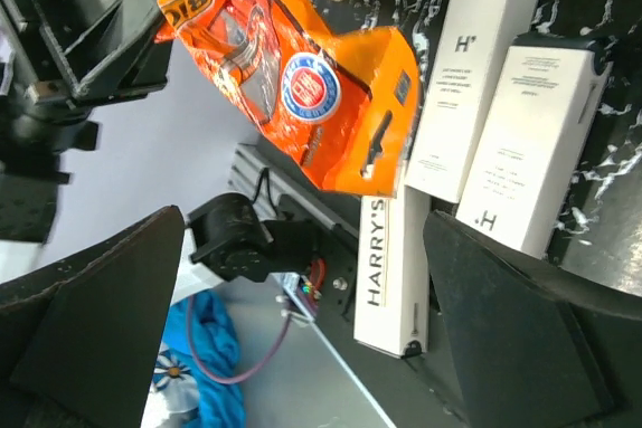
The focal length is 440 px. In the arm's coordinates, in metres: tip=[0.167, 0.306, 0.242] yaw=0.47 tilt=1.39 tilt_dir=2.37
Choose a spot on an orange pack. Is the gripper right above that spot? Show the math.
Orange pack: at (330, 97)
Going straight down, the gripper lands at: (638, 253)
Error right in the picture ~ 0.014 m, ignoring height (the point only appears left of the landing spot because of the viewpoint)
Error up in the picture ~ 0.042 m
Picture right, in the arm's axes = (cos(yaw), sin(yaw)) = (cos(0.47), sin(0.47)) = (0.892, 0.453)
Picture up, in the arm's axes = (-sin(yaw), cos(yaw)) = (-0.453, 0.892)
Move = error right * picture right + error up * picture up = 0.014 * (0.892, 0.453) + 0.042 * (-0.453, 0.892) = (-0.007, 0.044) m
Target = tip + move = (0.167, 0.306) + (-0.007, 0.044) = (0.160, 0.350) m
Distance to move = sqrt((-0.007)**2 + 0.044**2) = 0.045 m
Lined up (within 0.02 m)? 0.045 >= 0.02, so no
